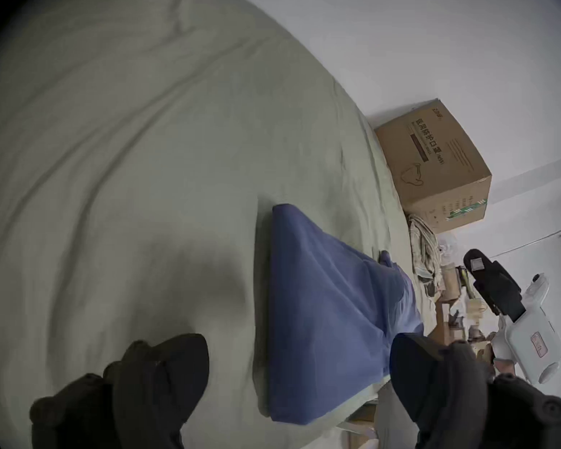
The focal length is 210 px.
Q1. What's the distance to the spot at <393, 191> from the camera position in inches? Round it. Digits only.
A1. 31

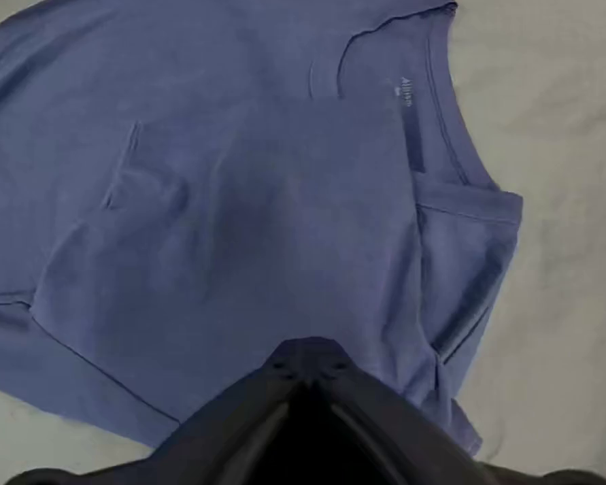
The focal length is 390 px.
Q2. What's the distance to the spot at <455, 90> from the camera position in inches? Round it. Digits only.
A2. 9

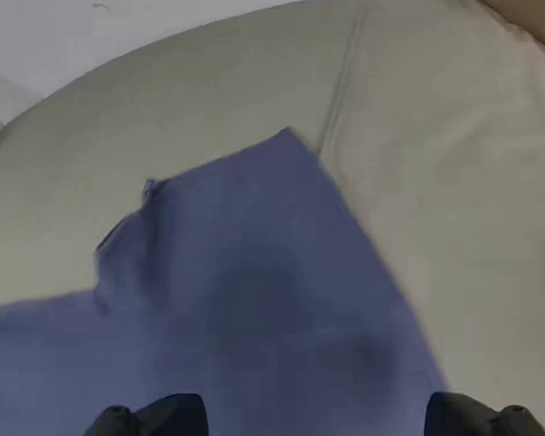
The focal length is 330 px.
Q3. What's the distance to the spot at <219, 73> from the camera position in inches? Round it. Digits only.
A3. 19

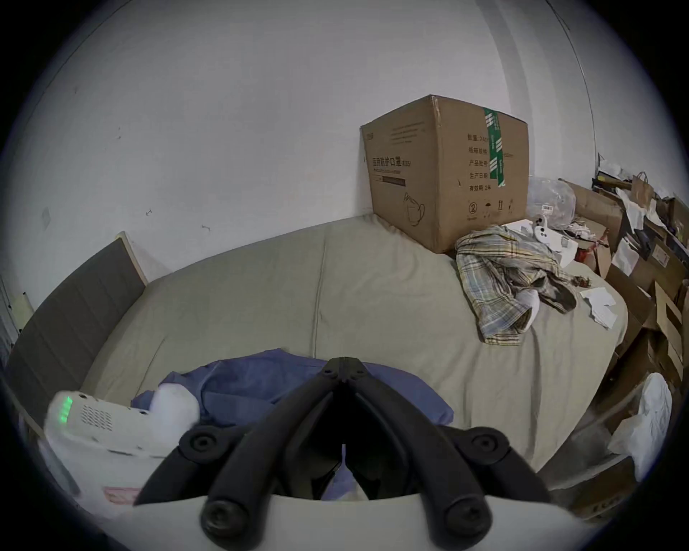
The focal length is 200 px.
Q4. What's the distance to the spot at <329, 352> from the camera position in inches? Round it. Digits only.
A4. 14

